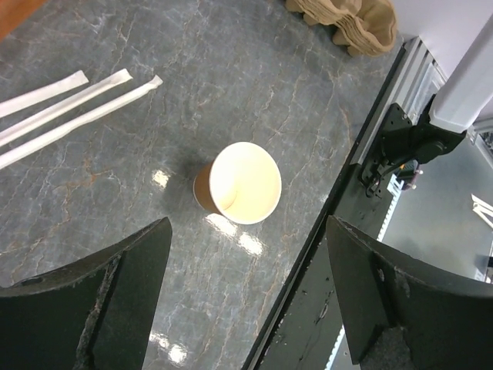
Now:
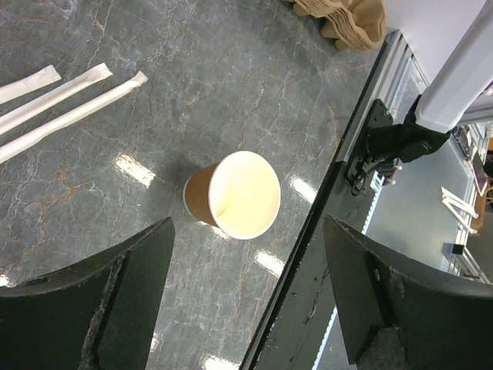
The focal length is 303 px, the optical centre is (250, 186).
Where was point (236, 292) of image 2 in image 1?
[244, 284]
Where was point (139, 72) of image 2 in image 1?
[156, 76]
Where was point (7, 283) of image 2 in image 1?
[34, 256]
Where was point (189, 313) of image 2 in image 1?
[197, 299]
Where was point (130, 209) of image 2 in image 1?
[144, 197]
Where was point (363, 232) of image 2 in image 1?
[379, 235]
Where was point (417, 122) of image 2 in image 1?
[431, 123]
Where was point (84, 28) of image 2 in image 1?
[110, 39]
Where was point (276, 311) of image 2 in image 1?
[285, 307]
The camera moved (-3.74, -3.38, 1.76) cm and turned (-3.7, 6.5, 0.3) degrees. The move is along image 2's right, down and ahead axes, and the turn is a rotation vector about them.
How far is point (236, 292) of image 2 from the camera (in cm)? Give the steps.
Same point in image 1: (244, 284)
Lens distortion: small
With the camera's turn undone = (244, 284) rotated by (3.7, -6.5, -0.3) degrees = (210, 264)
Disparity in y = 264 − 292 = -28 px
Pixels from centre = 264 − 186 = 78 px
Depth = (focal length × move down − pixels from centre × move ahead) ÷ disparity = (303 × (-3.38) − 78 × 1.76) ÷ (-28) = (-1024.14 − 137.28) ÷ (-28) = -1161.42 ÷ (-28) = 41.5 cm
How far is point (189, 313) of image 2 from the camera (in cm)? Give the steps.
Same point in image 1: (197, 299)
Lens distortion: small
With the camera's turn undone = (197, 299) rotated by (3.7, -6.5, -0.3) degrees = (163, 280)
Disparity in y = 280 − 313 = -33 px
Pixels from centre = 280 − 186 = 94 px
Depth = (focal length × move down − pixels from centre × move ahead) ÷ disparity = (303 × (-3.38) − 94 × 1.76) ÷ (-33) = (-1024.14 − 165.44) ÷ (-33) = -1189.58 ÷ (-33) = 36.0 cm
